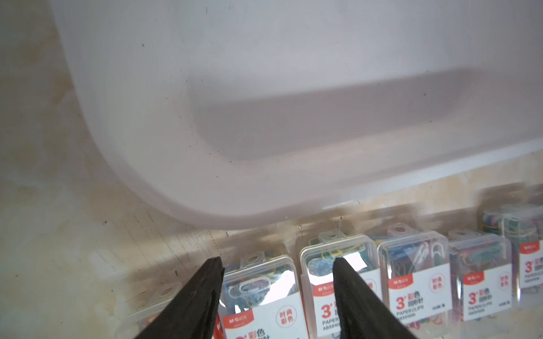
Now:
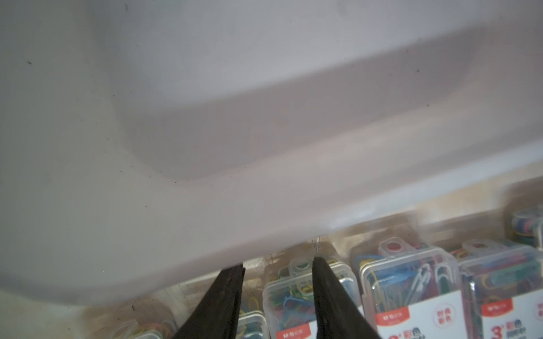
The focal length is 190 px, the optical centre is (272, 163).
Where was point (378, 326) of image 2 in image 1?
[389, 289]
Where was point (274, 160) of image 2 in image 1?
[312, 151]
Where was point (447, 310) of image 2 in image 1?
[439, 278]
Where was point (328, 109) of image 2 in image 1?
[358, 115]
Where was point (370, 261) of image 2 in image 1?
[382, 239]
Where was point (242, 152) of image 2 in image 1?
[288, 143]
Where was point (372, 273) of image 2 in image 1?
[384, 248]
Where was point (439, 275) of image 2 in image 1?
[434, 251]
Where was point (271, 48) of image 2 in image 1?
[320, 62]
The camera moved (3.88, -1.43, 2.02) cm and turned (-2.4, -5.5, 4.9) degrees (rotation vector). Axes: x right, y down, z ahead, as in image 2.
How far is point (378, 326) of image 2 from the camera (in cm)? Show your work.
Match in image 1: (389, 289)
Lens distortion: small, but non-square pixels can throw off triangulation
Depth ≈ 9.8 cm
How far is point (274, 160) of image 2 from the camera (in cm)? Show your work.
Match in image 1: (312, 151)
Lens distortion: small
Corrected for the turn = (312, 151) rotated by (2.4, 5.5, -4.9) degrees = (330, 138)
Parallax in x = 330 − 274 = 56 px
Pixels from centre = 330 − 272 = 58 px
Depth = (focal length × move right − pixels from centre × move ahead) ÷ parallax = (190 × 3.88 − 58 × 2.02) ÷ 56 = (737.2 − 117.16) ÷ 56 = 620.04 ÷ 56 = 11.1 cm
